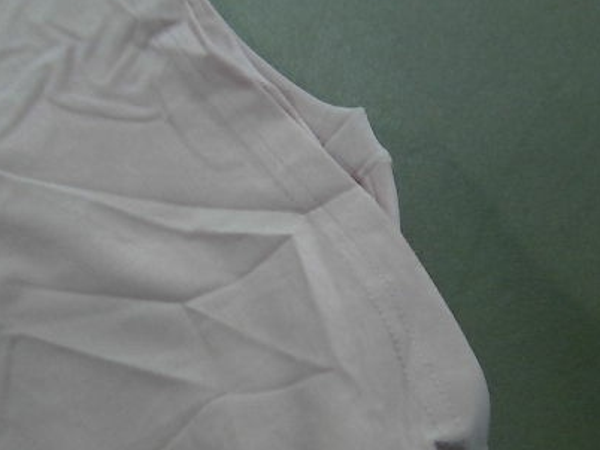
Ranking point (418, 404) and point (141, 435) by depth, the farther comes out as point (141, 435).
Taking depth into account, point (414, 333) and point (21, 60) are 19.1 centimeters apart.
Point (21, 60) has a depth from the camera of 27.7 centimeters.
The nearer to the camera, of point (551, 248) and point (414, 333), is point (414, 333).
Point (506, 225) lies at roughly 23.8 centimeters from the camera.
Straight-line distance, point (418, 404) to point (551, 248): 8.8 centimeters.
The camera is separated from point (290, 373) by 21.0 centimeters.
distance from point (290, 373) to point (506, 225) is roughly 9.2 centimeters
